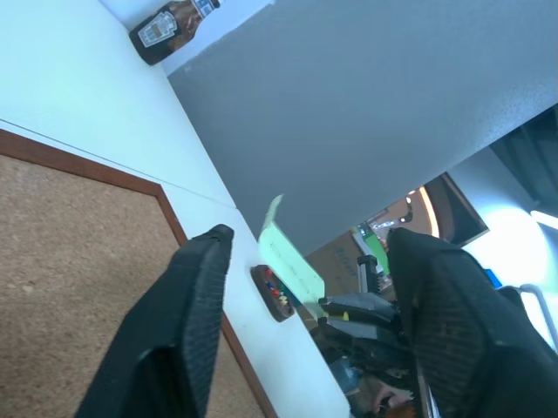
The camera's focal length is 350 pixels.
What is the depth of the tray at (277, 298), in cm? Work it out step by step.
Real size ~ 8.9 cm
Edges: (259, 265), (287, 317)
Size in the image = sqrt((287 - 259)**2 + (317 - 265)**2) = 59 px
Distance = focal length * real size / size in the image = 350 * 8.9 / 59 = 52.8 cm
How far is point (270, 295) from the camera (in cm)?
50.8
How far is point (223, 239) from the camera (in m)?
0.10
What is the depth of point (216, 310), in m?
0.08
